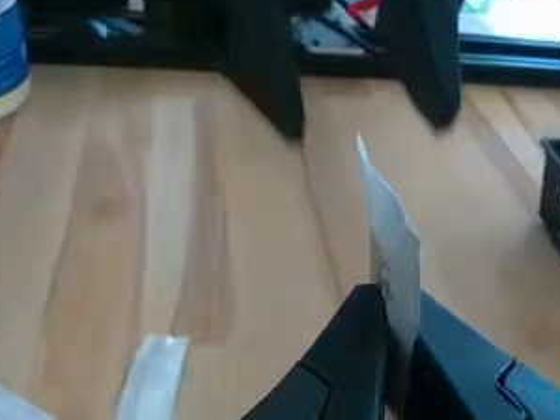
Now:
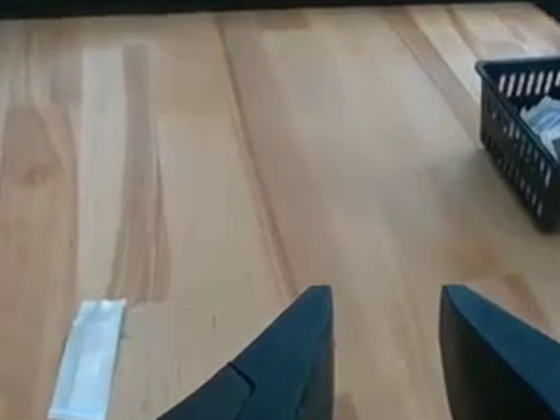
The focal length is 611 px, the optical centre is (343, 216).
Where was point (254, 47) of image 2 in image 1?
[318, 110]
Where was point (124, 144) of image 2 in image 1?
[191, 189]
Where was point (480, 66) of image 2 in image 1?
[546, 142]
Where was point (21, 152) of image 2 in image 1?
[93, 187]
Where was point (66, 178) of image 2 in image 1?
[135, 215]
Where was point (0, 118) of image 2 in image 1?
[75, 154]
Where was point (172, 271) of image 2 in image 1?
[235, 314]
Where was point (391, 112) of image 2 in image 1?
[449, 181]
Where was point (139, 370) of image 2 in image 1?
[199, 410]
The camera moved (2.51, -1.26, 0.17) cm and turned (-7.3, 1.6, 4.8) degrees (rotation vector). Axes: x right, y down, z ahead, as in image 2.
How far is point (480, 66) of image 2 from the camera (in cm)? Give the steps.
Match in image 1: (546, 142)
Lens distortion: small
With the camera's turn undone = (546, 142) rotated by (7.3, -1.6, -4.8) degrees = (522, 46)
Shift in x = 522 − 480 = 42 px
Pixels from centre = 522 − 343 = 179 px
Depth = (focal length × move right − pixels from centre × move ahead) ÷ shift = (611 × 2.51 − 179 × 0.17) ÷ 42 = (1533.61 − 30.43) ÷ 42 = 1503.18 ÷ 42 = 35.8 cm
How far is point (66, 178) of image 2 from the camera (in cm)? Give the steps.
Match in image 1: (135, 215)
Lens distortion: small
With the camera's turn undone = (135, 215) rotated by (7.3, -1.6, -4.8) degrees = (112, 155)
Shift in x = 112 − 66 = 46 px
Pixels from centre = 112 − 343 = -231 px
Depth = (focal length × move right − pixels from centre × move ahead) ÷ shift = (611 × 2.51 − (-231) × 0.17) ÷ 46 = (1533.61 − (-39.27)) ÷ 46 = 1572.88 ÷ 46 = 34.2 cm
